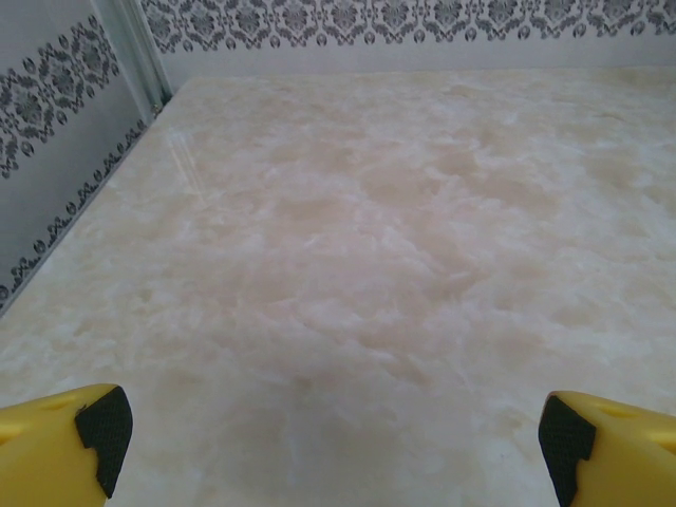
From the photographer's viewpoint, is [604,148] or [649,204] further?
[604,148]

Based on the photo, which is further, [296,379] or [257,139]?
[257,139]

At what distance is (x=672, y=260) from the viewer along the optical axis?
11.57 inches

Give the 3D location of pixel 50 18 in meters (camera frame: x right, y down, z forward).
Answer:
(-0.291, -0.248, 0.427)

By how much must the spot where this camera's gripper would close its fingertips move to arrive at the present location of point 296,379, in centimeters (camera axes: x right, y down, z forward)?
(-2.2, 4.2, 16.6)

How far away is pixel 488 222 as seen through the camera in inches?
13.21

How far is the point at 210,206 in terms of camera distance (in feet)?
1.255

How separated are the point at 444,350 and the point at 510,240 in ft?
0.374

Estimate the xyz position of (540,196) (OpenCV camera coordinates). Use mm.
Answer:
(178, -51, 350)

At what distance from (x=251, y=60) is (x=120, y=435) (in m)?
0.548

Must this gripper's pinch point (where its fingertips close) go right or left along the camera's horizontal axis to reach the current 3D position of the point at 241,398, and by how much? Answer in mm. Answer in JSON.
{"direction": "left", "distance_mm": 56}

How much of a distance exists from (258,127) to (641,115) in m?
0.400

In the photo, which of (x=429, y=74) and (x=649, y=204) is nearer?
(x=649, y=204)

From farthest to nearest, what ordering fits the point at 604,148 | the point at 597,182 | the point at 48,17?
the point at 48,17, the point at 604,148, the point at 597,182

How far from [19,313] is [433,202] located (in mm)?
343

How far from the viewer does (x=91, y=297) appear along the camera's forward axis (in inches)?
12.64

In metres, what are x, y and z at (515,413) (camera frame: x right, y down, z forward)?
(0.105, 0.089, 0.233)

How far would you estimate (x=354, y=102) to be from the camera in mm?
485

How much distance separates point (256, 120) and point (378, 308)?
296mm

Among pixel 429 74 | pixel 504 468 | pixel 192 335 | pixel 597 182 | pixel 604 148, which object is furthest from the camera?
pixel 429 74

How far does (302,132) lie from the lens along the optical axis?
452 millimetres

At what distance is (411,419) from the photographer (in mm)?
236

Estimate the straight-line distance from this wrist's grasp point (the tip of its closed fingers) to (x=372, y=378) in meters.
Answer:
0.169

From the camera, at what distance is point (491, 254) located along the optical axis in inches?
12.34

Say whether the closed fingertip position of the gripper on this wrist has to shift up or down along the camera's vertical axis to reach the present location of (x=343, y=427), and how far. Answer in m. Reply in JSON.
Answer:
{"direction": "down", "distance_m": 0.063}

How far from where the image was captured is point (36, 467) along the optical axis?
66 mm

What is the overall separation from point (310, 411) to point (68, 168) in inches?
15.49
